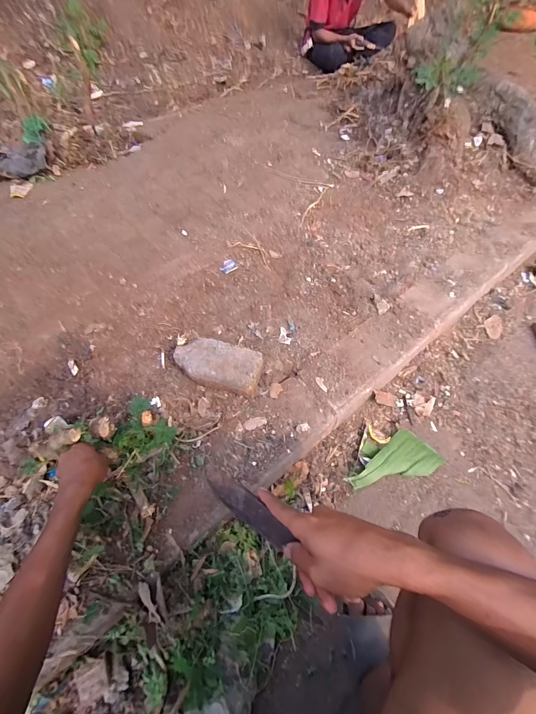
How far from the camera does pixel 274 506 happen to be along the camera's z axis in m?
0.361

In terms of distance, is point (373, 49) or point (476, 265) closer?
point (476, 265)

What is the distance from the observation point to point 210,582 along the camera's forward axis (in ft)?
1.943

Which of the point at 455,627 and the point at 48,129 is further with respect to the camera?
the point at 48,129

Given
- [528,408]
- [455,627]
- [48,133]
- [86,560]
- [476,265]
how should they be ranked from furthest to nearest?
[48,133] → [476,265] → [528,408] → [86,560] → [455,627]

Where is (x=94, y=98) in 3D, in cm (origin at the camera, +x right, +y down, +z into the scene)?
(-94.9, -141.7, 178.6)

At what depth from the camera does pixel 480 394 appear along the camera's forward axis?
0.888 m

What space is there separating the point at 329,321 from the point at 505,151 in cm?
119.0

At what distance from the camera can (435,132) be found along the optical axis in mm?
1294

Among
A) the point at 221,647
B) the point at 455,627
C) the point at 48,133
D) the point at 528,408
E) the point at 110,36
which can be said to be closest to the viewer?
the point at 455,627

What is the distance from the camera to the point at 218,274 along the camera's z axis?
3.380 feet

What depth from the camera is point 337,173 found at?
1.387 meters

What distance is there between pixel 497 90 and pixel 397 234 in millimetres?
890

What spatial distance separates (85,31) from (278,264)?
84.74 inches

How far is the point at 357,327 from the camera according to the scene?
894 millimetres

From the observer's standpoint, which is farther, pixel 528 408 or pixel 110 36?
pixel 110 36

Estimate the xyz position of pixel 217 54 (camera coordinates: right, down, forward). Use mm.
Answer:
(-332, -2007, 2162)

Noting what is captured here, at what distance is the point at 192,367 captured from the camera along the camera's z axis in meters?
0.740

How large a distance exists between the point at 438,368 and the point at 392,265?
0.356 metres

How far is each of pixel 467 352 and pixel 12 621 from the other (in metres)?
1.144

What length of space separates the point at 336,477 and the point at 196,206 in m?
1.048

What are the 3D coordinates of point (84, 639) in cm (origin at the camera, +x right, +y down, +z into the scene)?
(-30.6, 47.1, 54.3)

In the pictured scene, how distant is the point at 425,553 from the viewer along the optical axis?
0.929 feet
